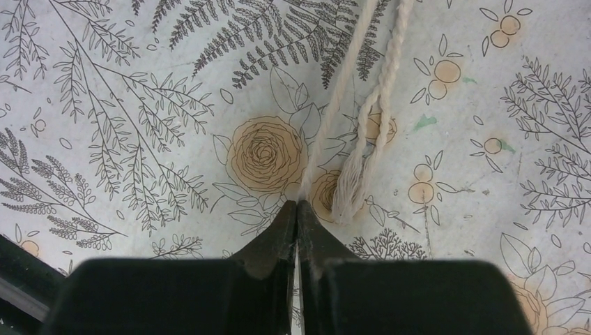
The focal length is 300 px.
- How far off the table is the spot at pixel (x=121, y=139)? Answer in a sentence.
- Its height is 0.000 m.
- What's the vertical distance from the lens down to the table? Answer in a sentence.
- It's 0.152 m up.
